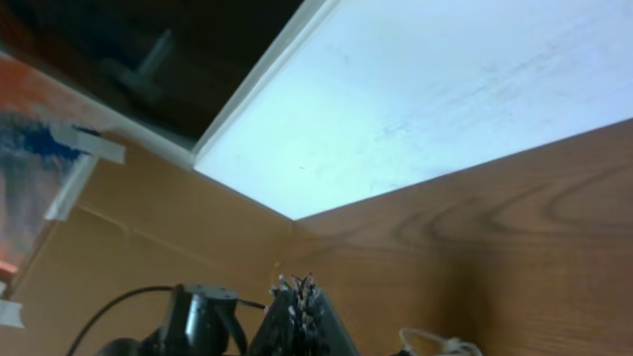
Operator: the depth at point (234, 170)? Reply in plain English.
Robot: Point (234, 170) sits about 102.7 centimetres away.
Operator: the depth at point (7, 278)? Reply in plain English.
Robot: Point (7, 278) sits about 84.8 centimetres away.
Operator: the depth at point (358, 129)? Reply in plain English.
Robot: Point (358, 129) sits about 68.4 centimetres away.
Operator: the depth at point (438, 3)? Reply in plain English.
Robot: Point (438, 3) sits about 42.7 centimetres away.
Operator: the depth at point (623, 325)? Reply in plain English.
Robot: Point (623, 325) sits about 39.0 centimetres away.
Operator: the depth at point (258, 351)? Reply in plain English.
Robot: Point (258, 351) sits about 6.4 centimetres away.
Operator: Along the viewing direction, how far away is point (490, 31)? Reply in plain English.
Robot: 44.0 centimetres, roughly.
